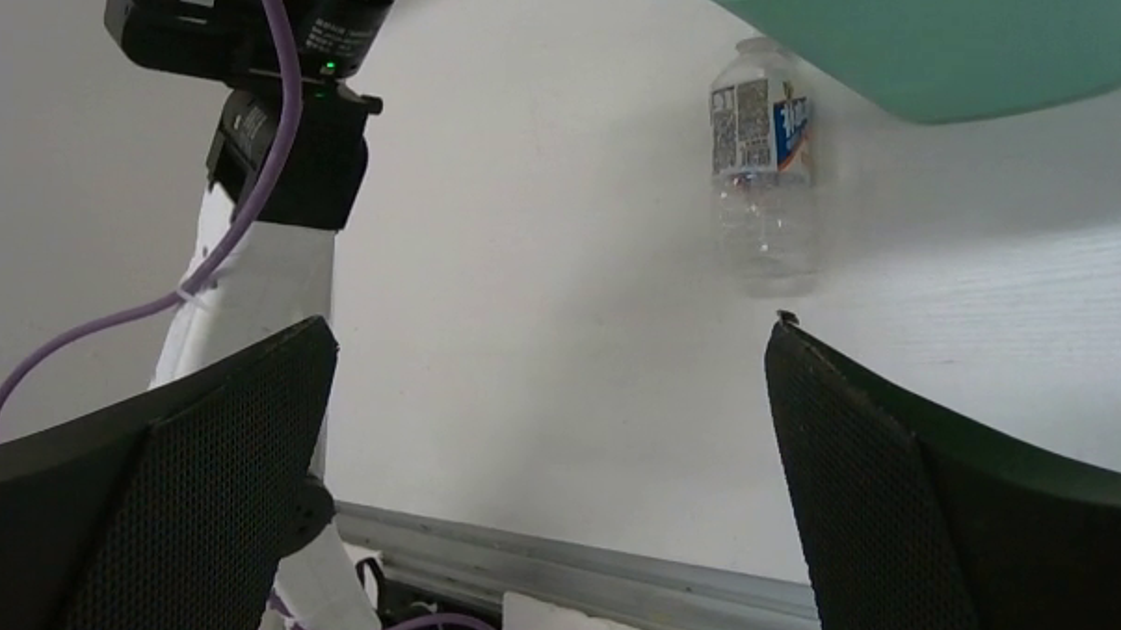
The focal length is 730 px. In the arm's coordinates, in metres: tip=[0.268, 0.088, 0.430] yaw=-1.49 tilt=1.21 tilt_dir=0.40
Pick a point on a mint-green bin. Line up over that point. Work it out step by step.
Mint-green bin: at (1034, 6)
Spot straight below the gripper: (999, 379)
Offset right in the picture: about 0.064 m
Offset up in the picture: about 0.160 m
Picture right, in the arm's axes = (cos(yaw), sin(yaw)) = (cos(-1.49), sin(-1.49)) = (0.081, -0.997)
Picture up, in the arm's axes = (-sin(yaw), cos(yaw)) = (0.997, 0.081)
Move = offset right * picture right + offset up * picture up = 0.064 * (0.081, -0.997) + 0.160 * (0.997, 0.081) = (0.165, -0.051) m
New position = tip + move = (0.268, 0.088) + (0.165, -0.051) = (0.433, 0.037) m
Length of the move = sqrt(0.165^2 + (-0.051)^2) = 0.173 m
Lined up before the move (within 0.02 m)? 0.173 >= 0.02, so no
